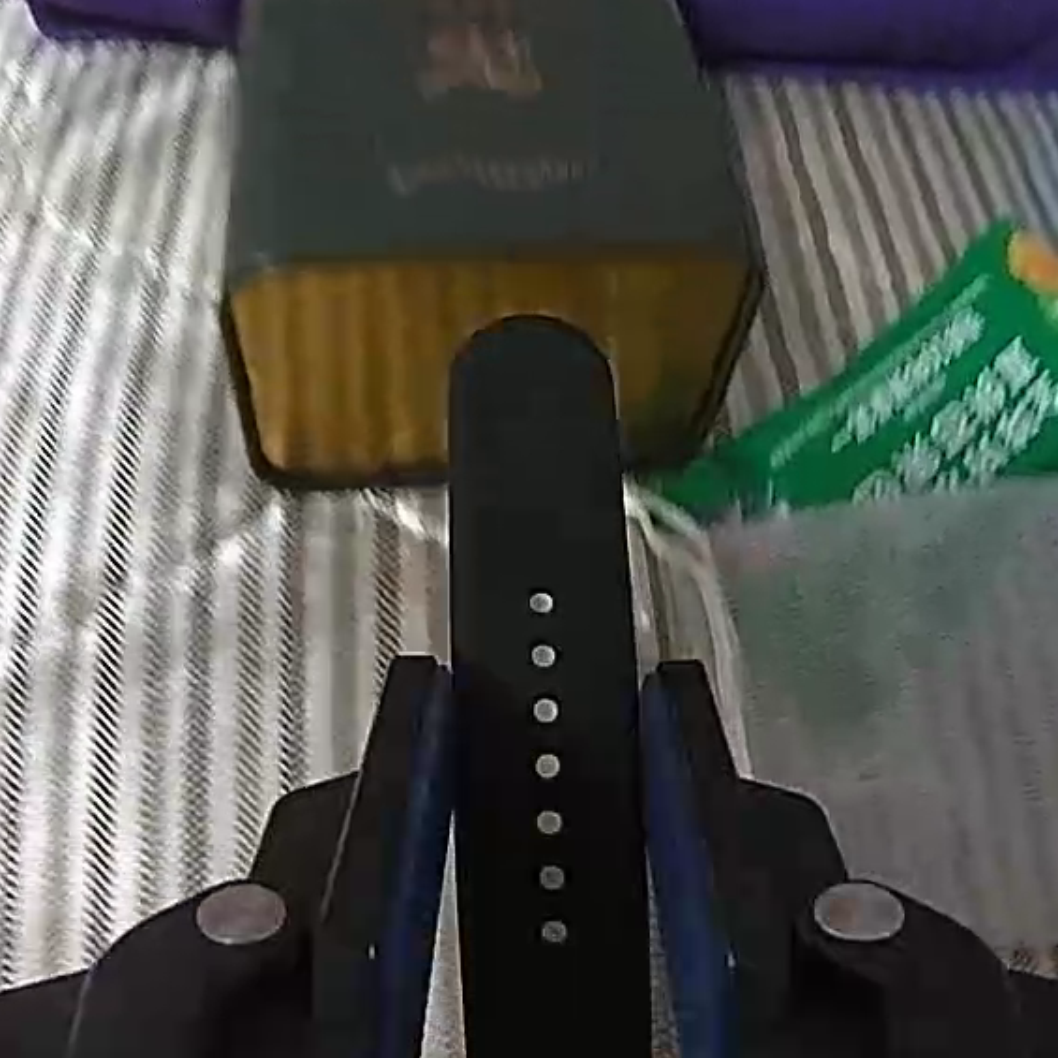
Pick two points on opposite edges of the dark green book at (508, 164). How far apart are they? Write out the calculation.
Actual span ≈ 7.6 cm
Edge pixels: (235, 164), (736, 164)
Span in pixels = 736 - 235 = 501 px
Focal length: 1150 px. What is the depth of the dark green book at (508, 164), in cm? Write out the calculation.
Distance = focal length * actual span / span in pixels = 1150 * 7.6 / 501 = 17.4 cm
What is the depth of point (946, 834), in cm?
17.8
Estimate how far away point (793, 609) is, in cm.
19.7
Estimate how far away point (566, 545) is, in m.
0.130
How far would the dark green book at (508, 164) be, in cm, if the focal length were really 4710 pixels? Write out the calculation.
Distance = focal length * actual span / span in pixels = 4710 * 7.6 / 501 = 71.4 cm
